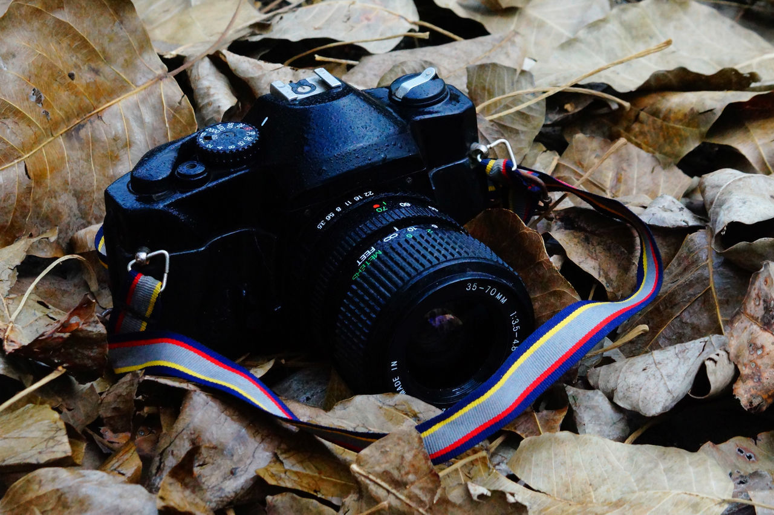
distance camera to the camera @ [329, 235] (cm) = 40.4
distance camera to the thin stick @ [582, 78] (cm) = 51.9
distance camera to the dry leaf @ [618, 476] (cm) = 36.4
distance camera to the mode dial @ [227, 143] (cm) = 40.0
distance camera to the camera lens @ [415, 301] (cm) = 38.1
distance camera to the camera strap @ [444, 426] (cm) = 38.3
